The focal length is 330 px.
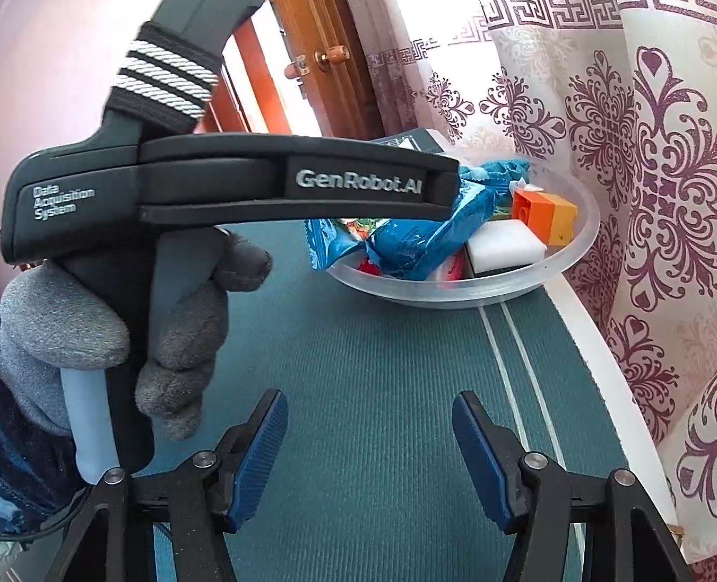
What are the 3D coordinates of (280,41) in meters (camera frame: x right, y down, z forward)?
(-0.785, -2.488, 2.468)

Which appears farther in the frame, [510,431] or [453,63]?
[453,63]

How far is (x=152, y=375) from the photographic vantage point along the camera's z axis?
93mm

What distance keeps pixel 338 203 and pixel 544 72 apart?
0.252m

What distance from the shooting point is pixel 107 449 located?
3.56 inches

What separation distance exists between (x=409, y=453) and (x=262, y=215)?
0.406 feet

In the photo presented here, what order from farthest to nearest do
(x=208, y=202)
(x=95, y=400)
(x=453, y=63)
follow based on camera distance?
(x=453, y=63), (x=95, y=400), (x=208, y=202)

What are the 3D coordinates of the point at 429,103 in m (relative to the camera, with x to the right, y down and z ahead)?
(0.160, -0.436, 0.654)

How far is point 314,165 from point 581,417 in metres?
0.154

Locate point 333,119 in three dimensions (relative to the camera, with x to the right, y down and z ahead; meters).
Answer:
(-0.069, -0.452, 0.774)

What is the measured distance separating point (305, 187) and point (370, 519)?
0.133 meters

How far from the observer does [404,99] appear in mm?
907

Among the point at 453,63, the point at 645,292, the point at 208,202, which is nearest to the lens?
the point at 208,202

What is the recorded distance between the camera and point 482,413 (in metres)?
0.093

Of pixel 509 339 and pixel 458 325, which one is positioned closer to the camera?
pixel 509 339

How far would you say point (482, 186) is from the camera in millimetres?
189

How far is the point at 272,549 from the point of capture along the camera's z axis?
0.375ft

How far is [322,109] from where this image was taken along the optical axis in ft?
2.414

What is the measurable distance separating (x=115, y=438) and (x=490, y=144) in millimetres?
500

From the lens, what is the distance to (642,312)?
14.7 centimetres

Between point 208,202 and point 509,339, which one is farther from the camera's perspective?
point 509,339

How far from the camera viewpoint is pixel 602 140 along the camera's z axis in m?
0.216

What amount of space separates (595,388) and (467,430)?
0.092m
